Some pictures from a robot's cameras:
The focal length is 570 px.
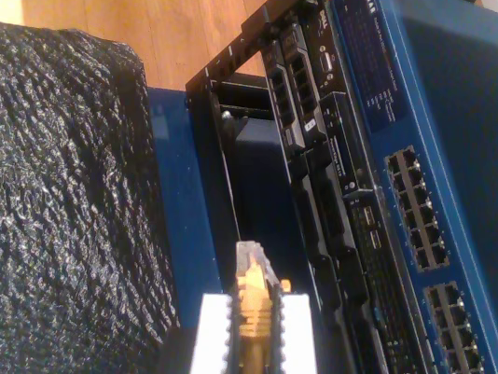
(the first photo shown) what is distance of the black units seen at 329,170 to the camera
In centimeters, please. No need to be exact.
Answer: 45cm
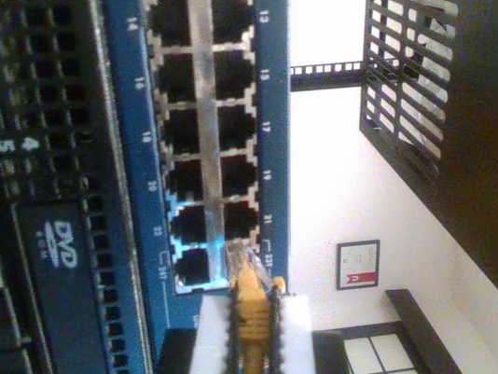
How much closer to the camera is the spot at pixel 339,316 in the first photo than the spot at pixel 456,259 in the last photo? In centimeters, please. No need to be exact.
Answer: 378cm
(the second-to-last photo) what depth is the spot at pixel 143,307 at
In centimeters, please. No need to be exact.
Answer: 48cm
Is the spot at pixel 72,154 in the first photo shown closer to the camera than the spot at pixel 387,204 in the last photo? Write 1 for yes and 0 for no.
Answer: 1
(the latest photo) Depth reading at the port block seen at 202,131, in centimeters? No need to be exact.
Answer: 15cm
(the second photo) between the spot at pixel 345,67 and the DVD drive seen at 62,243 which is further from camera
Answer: the spot at pixel 345,67
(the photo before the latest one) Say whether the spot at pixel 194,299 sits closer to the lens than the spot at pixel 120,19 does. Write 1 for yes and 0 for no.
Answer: 1
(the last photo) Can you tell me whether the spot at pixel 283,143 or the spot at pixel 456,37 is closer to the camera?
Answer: the spot at pixel 283,143
